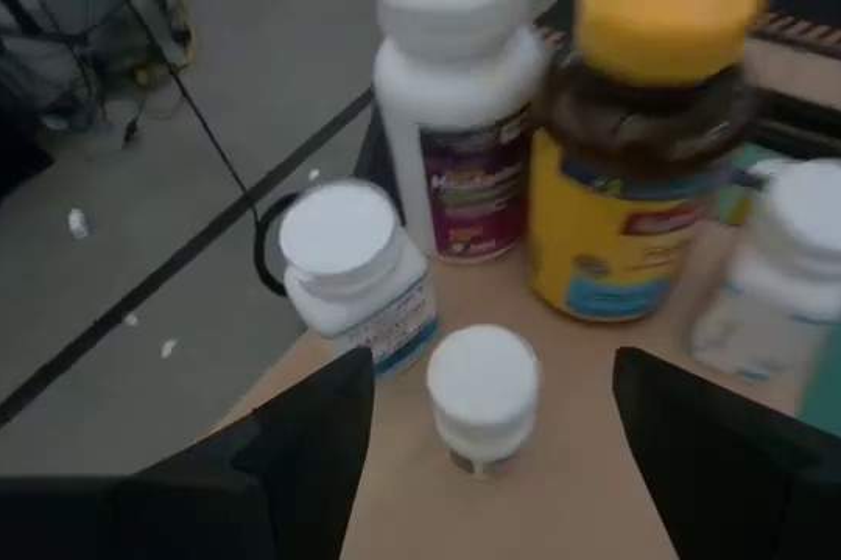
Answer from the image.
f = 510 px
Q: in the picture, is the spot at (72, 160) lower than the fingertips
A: No.
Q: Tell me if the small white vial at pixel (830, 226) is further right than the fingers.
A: yes
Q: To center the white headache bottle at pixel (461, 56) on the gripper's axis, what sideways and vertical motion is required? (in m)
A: The in-plane displacement from the gripper axis to the white headache bottle at pixel (461, 56) amounts to 0.006 metres to the left and 0.070 metres up.
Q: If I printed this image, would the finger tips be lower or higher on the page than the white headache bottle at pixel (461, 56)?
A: In the image, the finger tips appear lower than the white headache bottle at pixel (461, 56).
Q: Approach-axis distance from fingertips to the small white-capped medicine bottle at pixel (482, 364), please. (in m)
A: Along the tool axis, the small white-capped medicine bottle at pixel (482, 364) sits beyond the tool tip by 0.039 metres.
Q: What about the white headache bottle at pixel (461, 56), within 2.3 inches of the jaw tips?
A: no
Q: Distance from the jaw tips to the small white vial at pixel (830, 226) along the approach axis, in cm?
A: Projected onto the approach axis, the distance from the fingertips to the small white vial at pixel (830, 226) comes to 5.3 centimetres.
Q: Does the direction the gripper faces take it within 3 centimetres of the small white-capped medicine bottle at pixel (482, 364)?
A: yes
